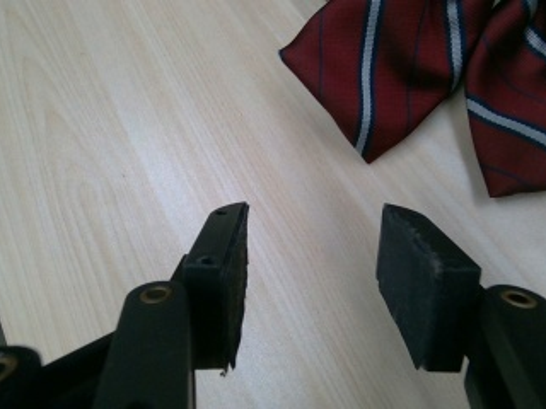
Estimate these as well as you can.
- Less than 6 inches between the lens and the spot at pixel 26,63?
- No.
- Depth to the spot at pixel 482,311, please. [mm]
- About 67 millimetres.
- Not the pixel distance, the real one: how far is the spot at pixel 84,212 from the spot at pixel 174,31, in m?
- About 0.108 metres.
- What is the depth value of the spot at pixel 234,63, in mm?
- About 190 millimetres.
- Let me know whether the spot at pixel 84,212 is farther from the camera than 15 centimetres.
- Yes.
